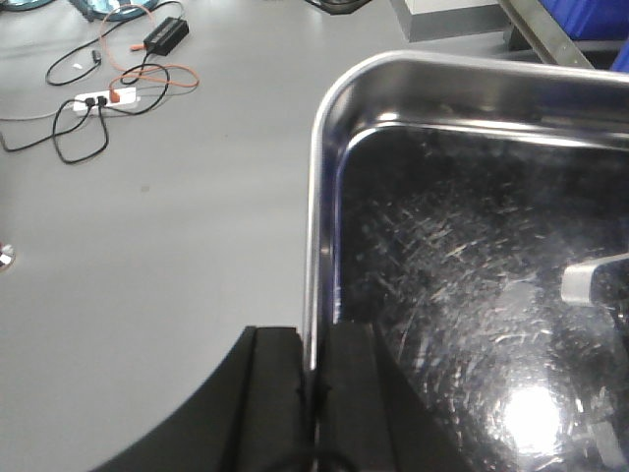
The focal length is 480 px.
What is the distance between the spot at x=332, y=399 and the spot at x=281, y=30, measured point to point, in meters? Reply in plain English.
The straight-line distance between the spot at x=332, y=399 and the spot at x=281, y=30 is 2.45 m.
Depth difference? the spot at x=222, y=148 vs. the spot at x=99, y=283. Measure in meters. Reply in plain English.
In this image, the spot at x=222, y=148 is behind the spot at x=99, y=283 by roughly 0.44 m.
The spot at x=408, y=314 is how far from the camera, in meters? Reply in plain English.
Seen from the camera, the spot at x=408, y=314 lies at a depth of 0.15 m.
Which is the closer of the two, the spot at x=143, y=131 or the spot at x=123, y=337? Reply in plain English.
Of the spot at x=143, y=131 and the spot at x=123, y=337, the shallower in depth is the spot at x=123, y=337.
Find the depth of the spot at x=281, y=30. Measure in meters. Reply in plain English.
In camera coordinates, the spot at x=281, y=30 has a depth of 2.36 m.
